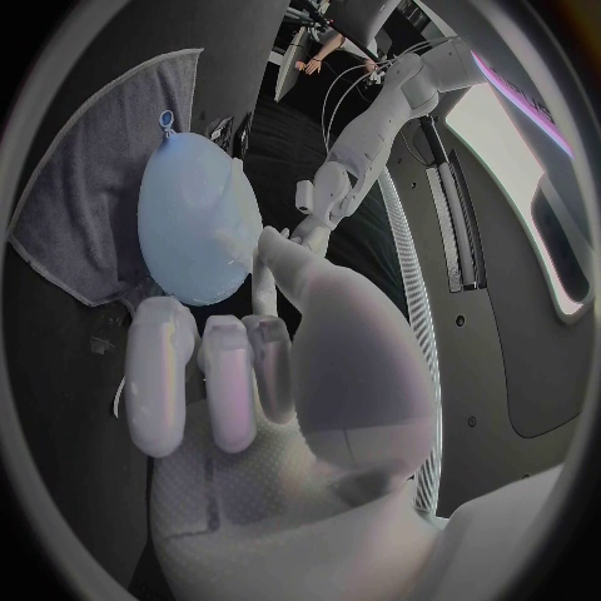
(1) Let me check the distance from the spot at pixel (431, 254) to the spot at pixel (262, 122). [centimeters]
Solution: 206.2 cm
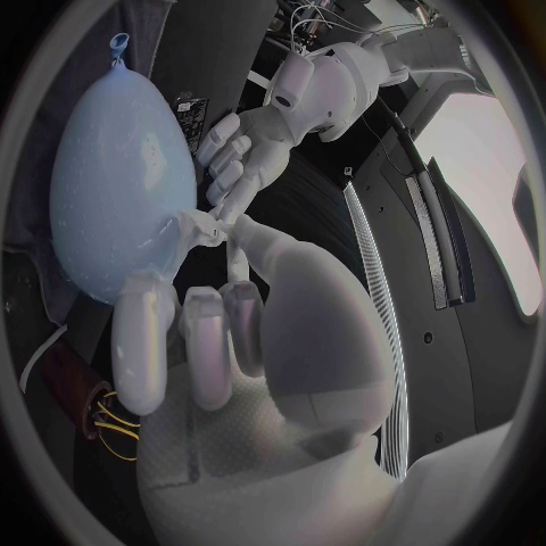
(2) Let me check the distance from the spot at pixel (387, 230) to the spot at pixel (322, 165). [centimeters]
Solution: 154.1 cm
